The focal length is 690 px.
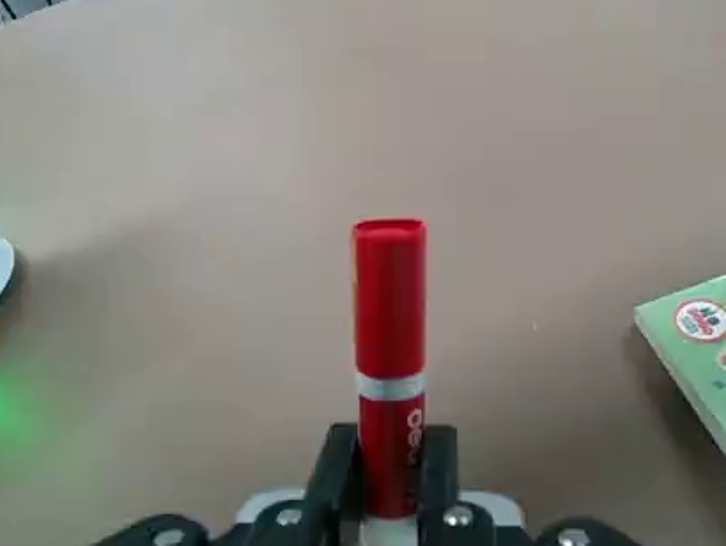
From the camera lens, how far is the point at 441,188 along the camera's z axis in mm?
510

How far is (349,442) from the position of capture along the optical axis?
145mm

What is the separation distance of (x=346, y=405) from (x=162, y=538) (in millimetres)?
296

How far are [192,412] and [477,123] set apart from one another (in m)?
0.311

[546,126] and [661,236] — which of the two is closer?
[661,236]

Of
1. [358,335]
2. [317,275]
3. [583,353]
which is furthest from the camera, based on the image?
[317,275]

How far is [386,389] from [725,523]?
0.235 metres

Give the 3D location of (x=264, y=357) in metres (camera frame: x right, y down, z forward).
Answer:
(-0.061, 0.053, 0.446)

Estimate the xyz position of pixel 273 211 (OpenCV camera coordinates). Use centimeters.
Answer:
(-6.9, -4.9, 54.8)

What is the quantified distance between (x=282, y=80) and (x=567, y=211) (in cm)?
35.9

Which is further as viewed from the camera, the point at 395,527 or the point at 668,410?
the point at 668,410

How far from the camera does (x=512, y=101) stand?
56.1 centimetres

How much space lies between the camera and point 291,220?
21.03 inches

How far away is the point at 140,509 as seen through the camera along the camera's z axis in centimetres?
39.5

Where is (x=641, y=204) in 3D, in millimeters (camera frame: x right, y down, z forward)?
(185, -45, 440)

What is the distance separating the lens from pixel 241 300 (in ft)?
1.601

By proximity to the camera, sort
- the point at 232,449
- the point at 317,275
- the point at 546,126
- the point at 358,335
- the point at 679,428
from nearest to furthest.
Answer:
the point at 358,335
the point at 679,428
the point at 232,449
the point at 317,275
the point at 546,126

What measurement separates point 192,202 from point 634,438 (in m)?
0.402

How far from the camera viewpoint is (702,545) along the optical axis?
0.960ft

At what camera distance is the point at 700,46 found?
0.541m

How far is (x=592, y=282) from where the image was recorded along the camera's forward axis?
408 mm

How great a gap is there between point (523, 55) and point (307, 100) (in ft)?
0.678

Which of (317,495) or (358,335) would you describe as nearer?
(317,495)
